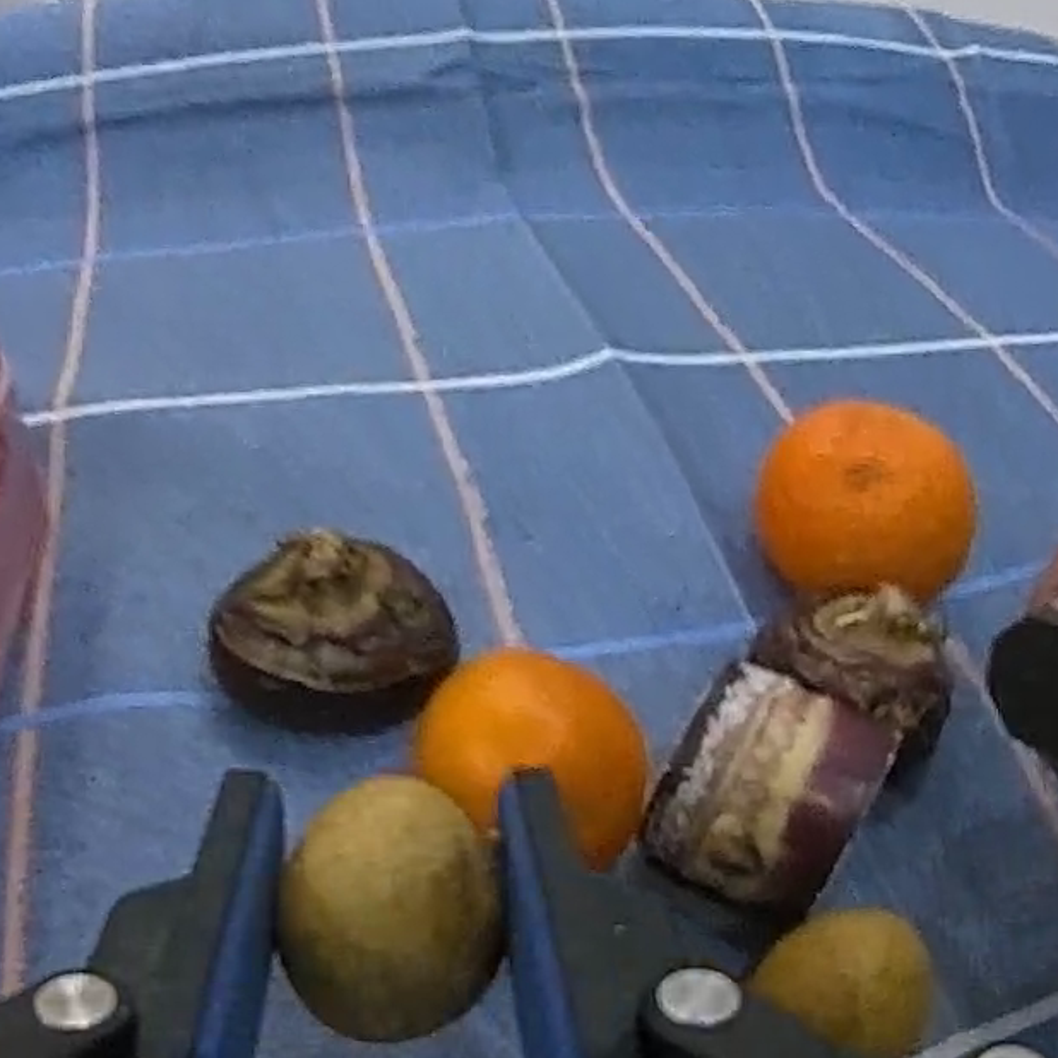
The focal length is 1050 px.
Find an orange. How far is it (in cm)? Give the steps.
Pixel: (505, 714)
Edges: (421, 714), (648, 786)
Size in pixels = √((648 - 421)² + (786 - 714)²) = 238 px
Actual size ≈ 3.4 cm
Distance = focal length · actual size / size in pixels = 1050 · 3.4 / 238 = 15.0 cm
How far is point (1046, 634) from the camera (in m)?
0.116
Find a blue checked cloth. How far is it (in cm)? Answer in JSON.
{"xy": [478, 266], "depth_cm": 30.2}
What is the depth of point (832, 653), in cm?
16.2
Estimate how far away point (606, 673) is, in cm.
18.4
